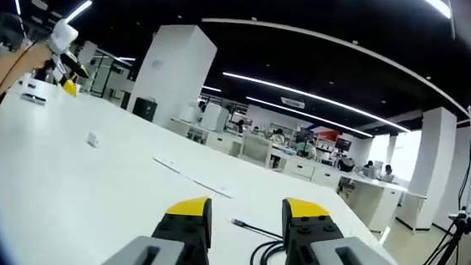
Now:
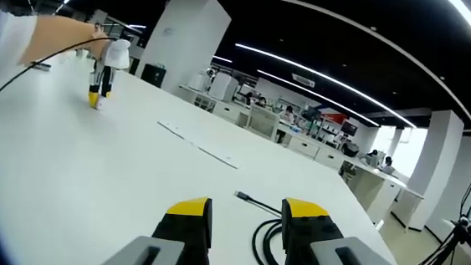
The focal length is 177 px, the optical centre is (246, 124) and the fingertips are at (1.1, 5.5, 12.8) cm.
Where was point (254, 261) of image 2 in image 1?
out of view
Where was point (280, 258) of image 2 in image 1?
out of view
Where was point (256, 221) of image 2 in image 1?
[253, 245]
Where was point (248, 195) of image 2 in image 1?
[244, 222]
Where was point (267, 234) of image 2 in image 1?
[265, 254]
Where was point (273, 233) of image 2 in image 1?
[271, 253]
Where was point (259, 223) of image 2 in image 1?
[256, 246]
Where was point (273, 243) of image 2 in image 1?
[270, 262]
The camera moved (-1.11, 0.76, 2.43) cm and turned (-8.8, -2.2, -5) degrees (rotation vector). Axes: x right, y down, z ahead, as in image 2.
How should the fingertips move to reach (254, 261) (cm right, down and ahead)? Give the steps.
Same point in image 1: out of view, so can't triangulate
Depth ≈ 17.1 cm
Right of the camera ≈ 1.1 cm
Down from the camera ≈ 17.1 cm
From the fingertips = (right, down, depth) − fingertips = (1.1, 17.1, 17.1) − (1.1, 5.5, 12.8) = (0.0, 11.6, 4.3) cm
Is that point where the fingertips would close? no
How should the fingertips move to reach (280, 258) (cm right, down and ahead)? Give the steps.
Same point in image 1: out of view, so can't triangulate
Depth ≈ 18.7 cm
Right of the camera ≈ 4.7 cm
Down from the camera ≈ 18.5 cm
From the fingertips = (right, down, depth) − fingertips = (4.7, 18.5, 18.7) − (1.1, 5.5, 12.8) = (3.6, 13.0, 5.9) cm
Is that point where the fingertips would close? no
